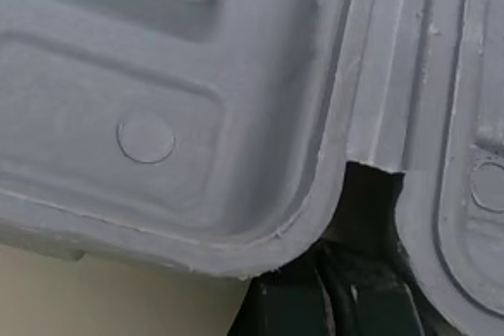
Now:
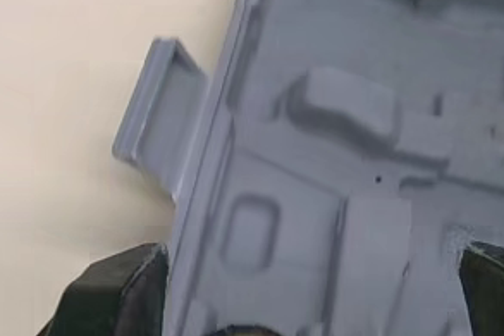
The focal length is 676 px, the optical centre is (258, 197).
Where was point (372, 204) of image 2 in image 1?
out of view
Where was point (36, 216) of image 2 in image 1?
out of view
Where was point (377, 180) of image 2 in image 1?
out of view
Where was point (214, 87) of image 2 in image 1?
out of view
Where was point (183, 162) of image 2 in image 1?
out of view
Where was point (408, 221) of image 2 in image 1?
out of view
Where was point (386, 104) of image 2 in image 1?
out of view
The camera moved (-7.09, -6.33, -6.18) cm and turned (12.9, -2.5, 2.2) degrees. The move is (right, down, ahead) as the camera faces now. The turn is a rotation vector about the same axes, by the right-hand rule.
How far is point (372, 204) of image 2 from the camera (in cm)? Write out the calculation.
Same point in image 1: out of view, so can't triangulate
Depth by eye ≈ 18.4 cm
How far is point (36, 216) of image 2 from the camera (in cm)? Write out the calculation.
Same point in image 1: out of view, so can't triangulate
Depth by eye ≈ 18.9 cm
